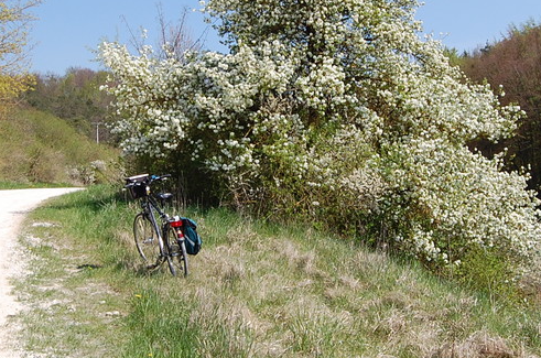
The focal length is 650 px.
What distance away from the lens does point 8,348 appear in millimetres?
5469

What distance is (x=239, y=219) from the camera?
34.6ft

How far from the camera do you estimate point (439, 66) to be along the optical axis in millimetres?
13855

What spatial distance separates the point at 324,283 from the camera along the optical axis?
25.8ft

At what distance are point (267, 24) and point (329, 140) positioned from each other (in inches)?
116

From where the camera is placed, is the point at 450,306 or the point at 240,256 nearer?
the point at 450,306

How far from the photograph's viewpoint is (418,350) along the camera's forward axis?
5.74m

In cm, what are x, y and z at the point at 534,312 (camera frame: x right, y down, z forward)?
(296, 148, 751)

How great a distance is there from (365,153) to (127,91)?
4800mm

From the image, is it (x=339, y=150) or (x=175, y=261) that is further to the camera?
(x=339, y=150)

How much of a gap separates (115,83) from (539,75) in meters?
48.5

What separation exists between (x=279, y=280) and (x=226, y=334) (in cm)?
218

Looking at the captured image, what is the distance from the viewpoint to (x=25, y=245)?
967 cm

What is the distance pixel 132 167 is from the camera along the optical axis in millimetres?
14630

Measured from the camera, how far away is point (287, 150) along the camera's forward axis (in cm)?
1103

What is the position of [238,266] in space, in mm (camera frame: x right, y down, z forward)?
(-396, 1047, 7939)

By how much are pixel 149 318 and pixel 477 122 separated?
29.7 ft

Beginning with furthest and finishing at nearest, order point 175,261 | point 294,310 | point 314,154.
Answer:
point 314,154 → point 175,261 → point 294,310

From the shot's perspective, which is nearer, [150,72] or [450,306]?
[450,306]

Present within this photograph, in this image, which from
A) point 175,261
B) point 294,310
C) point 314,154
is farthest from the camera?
point 314,154

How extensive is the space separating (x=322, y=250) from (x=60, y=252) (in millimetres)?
3758

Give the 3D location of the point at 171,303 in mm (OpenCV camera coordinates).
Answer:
(-990, 1227, 6481)

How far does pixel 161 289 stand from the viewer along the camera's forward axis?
278 inches
